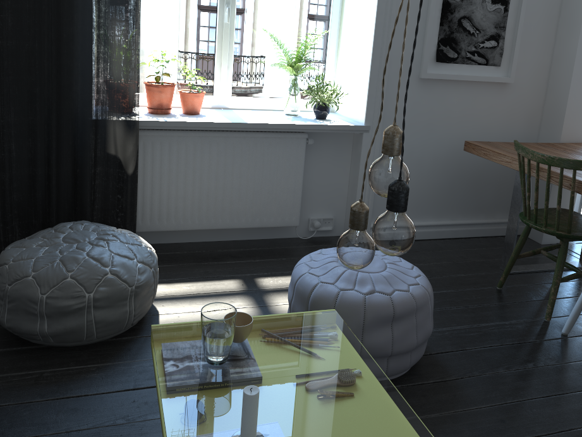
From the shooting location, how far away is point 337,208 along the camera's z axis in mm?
3657

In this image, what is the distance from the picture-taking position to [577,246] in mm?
3883

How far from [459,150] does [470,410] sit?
197cm

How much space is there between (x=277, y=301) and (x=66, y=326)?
1.00 metres

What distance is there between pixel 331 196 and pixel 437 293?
94 cm

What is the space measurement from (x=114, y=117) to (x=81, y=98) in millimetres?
189

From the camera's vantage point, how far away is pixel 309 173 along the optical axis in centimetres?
351

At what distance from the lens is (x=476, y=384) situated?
229 centimetres

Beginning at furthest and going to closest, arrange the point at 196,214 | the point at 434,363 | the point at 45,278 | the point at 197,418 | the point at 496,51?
the point at 197,418 → the point at 496,51 → the point at 196,214 → the point at 434,363 → the point at 45,278

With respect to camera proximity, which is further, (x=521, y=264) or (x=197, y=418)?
(x=197, y=418)

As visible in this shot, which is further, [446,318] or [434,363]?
[446,318]

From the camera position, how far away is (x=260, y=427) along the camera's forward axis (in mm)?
10419

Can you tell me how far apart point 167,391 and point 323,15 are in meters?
9.05

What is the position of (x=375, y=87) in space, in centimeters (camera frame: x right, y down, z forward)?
(51, -79, 330)

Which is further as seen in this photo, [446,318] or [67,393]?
[446,318]

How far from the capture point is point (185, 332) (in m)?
11.1

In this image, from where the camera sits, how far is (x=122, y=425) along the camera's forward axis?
1.91 m

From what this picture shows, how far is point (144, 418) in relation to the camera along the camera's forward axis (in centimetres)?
194

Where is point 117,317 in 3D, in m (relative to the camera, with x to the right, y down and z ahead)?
(-0.69, 0.39, 2.27)

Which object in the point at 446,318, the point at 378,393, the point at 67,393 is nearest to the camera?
the point at 67,393

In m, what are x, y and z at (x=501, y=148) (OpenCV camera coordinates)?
(1.24, -0.41, 3.27)

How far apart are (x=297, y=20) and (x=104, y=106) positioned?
144cm

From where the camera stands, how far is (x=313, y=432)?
1006 centimetres
